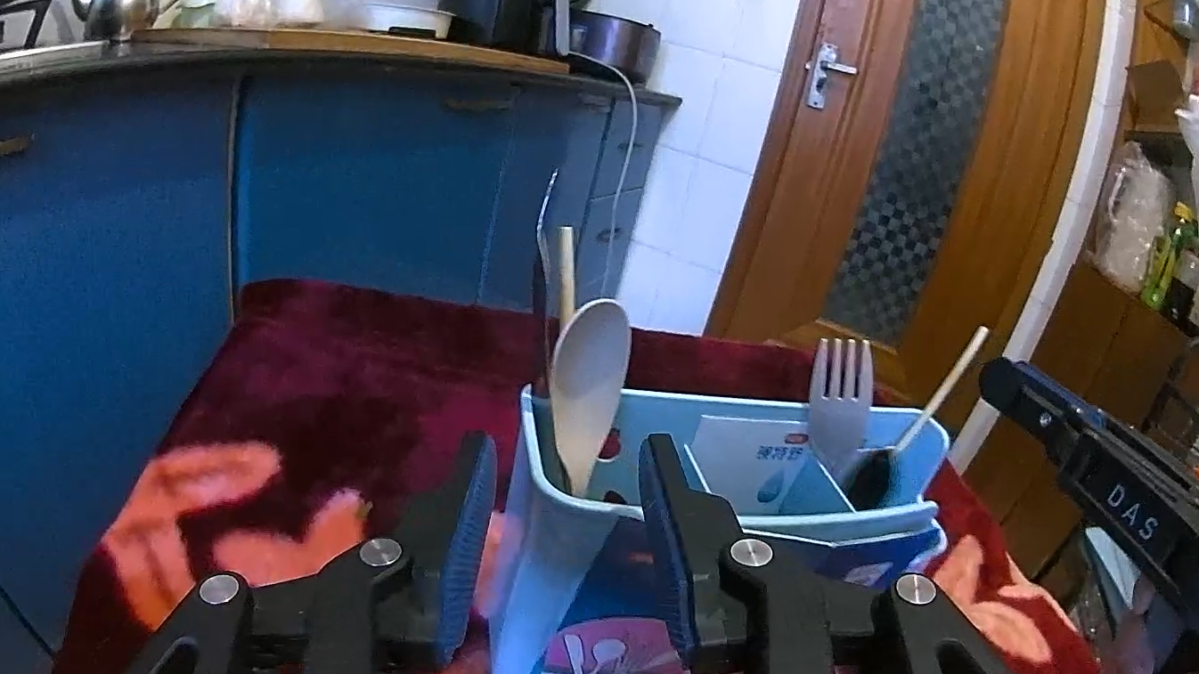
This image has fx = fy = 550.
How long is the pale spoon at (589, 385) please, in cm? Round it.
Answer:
Approximately 6 cm
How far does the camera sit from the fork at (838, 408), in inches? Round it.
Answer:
Approximately 8 in
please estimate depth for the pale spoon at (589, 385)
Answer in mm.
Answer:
Approximately 173 mm
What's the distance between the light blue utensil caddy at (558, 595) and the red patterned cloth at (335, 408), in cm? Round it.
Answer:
Approximately 21 cm
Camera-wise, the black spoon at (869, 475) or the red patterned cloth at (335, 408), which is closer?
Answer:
The black spoon
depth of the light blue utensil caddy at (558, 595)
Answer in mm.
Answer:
Approximately 147 mm
